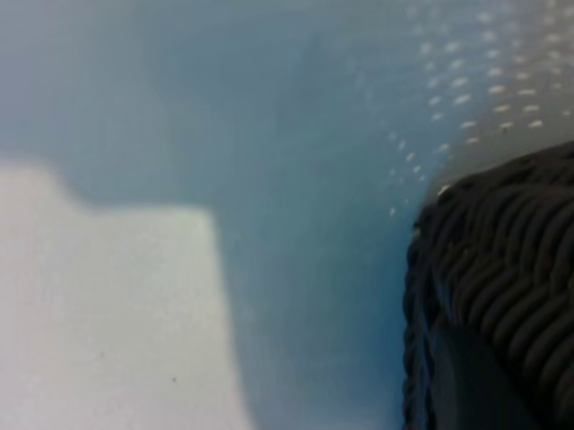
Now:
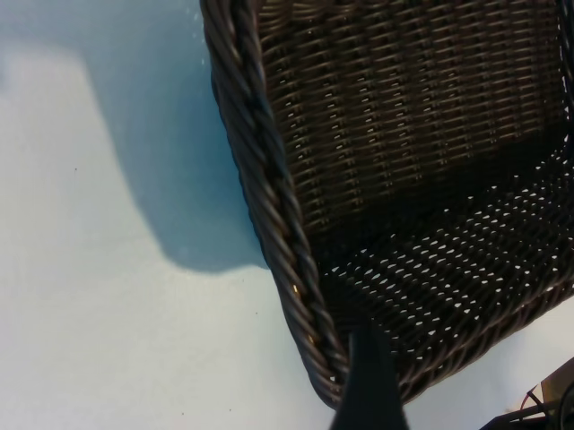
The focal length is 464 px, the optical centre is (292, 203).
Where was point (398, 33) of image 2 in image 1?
out of view
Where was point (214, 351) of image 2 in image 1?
out of view
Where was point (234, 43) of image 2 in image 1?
moved
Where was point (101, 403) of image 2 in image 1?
out of view
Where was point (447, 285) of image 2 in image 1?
out of view
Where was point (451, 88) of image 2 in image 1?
out of view
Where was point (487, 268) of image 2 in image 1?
out of view
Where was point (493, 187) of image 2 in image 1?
out of view
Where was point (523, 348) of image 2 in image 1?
out of view
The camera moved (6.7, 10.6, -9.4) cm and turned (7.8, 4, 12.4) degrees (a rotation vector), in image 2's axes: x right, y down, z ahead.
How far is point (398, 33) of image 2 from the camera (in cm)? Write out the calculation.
Same point in image 1: out of view, so can't triangulate
Estimated depth ≈ 23.4 cm
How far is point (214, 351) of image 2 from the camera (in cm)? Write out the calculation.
Same point in image 1: out of view, so can't triangulate
Estimated depth ≈ 23.6 cm
